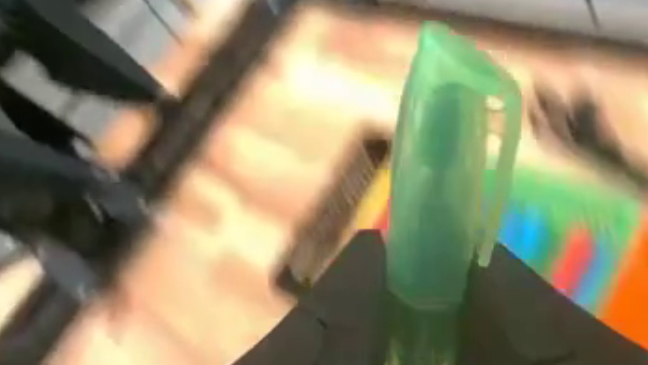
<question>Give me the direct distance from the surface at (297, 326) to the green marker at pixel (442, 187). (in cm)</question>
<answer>Best guess: 2.9 centimetres.</answer>
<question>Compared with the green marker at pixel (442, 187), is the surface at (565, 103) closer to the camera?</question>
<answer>no</answer>
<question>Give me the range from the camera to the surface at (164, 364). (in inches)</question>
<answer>That's 22.4 inches.</answer>
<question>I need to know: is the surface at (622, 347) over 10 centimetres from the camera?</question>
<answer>no</answer>
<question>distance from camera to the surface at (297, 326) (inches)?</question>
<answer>That's 2.7 inches.</answer>
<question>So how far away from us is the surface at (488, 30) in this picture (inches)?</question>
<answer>22.0 inches from the camera.</answer>
